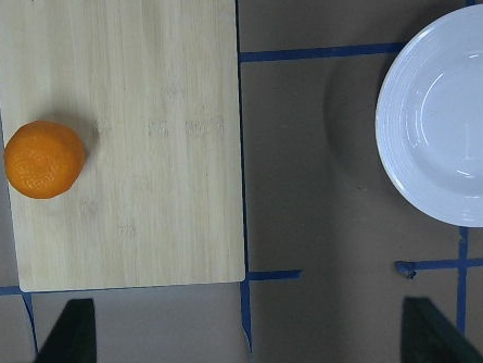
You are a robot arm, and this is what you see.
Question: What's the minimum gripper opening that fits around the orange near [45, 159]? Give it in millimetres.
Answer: around 69mm

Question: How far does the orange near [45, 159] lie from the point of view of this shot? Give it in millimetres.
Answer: around 449mm

